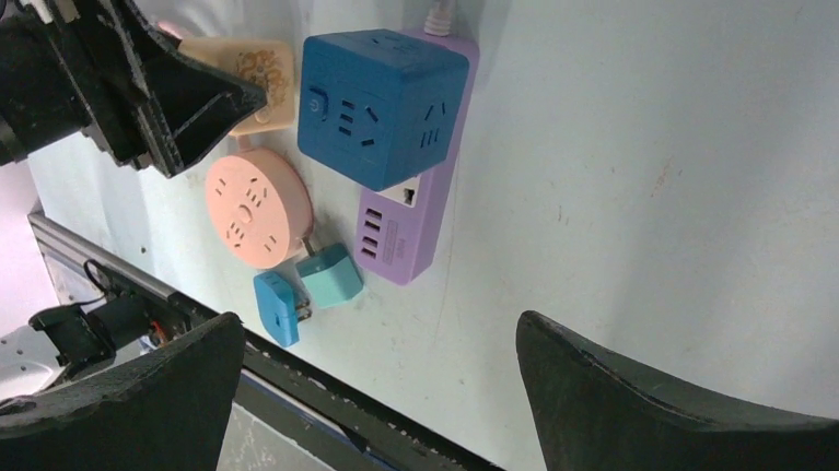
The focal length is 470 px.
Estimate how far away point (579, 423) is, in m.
0.101
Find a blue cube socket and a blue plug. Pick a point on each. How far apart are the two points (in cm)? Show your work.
Blue cube socket: at (384, 81), depth ≈ 20.1 cm
Blue plug: at (284, 311), depth ≈ 42.5 cm
Difference in the image plane ≈ 15.0 cm
Depth difference = 42.5 - 20.1 = 22.4 cm
Total distance = √(difference in the image plane² + depth difference²) = √(15.0² + 22.4²) = 27.0 cm
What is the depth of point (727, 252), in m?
0.236
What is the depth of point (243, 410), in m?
0.609
